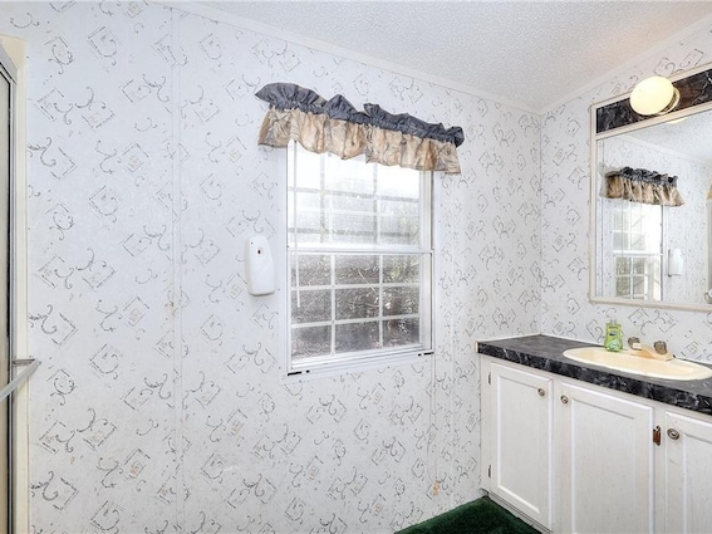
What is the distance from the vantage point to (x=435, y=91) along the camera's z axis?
7.14 feet

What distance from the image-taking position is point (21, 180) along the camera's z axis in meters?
1.35

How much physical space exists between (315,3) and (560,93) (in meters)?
1.64

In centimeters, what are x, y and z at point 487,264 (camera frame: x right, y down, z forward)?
(83, -2, 237)

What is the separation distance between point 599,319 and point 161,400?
236 centimetres

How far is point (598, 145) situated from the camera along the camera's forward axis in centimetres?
224

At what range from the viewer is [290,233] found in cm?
185

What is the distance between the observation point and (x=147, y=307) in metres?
1.53

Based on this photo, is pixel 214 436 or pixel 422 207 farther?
pixel 422 207

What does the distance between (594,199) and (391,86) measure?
4.54 ft

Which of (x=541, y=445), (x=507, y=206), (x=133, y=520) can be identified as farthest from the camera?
(x=507, y=206)

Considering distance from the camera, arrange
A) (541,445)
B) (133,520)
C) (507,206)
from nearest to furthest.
1. (133,520)
2. (541,445)
3. (507,206)

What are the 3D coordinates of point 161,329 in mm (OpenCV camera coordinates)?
(-779, 252, 1554)

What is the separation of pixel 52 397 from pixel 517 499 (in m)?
2.26

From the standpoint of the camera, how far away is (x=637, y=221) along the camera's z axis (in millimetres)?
2088

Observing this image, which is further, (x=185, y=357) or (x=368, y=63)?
(x=368, y=63)

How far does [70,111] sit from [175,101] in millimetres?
357

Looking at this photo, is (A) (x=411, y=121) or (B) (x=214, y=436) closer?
(B) (x=214, y=436)

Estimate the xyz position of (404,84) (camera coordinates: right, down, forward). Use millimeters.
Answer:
(273, -1004, 2088)

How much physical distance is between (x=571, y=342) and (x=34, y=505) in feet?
8.74

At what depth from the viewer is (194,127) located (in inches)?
63.4

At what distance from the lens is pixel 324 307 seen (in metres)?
1.96

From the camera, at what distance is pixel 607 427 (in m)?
1.66
